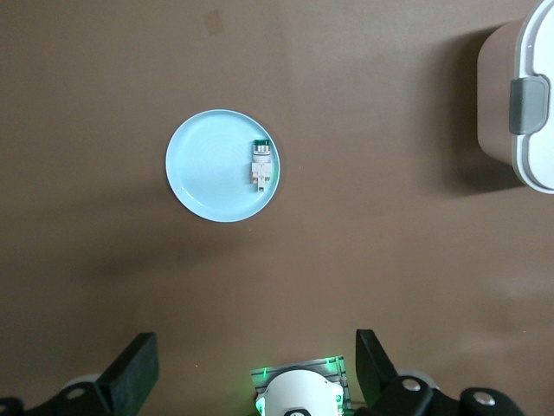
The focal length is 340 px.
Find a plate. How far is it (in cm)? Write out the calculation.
Position in the image: (209, 158)
Edges: (166, 165), (279, 165)
Size in pixels = 279 - 166 = 113 px
Physical size ~ 18.4 cm
Depth = focal length * physical size / size in pixels = 340 * 18.4 / 113 = 55.4 cm
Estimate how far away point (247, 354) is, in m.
0.689
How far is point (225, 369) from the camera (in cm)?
70.1
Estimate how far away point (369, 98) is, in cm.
52.6
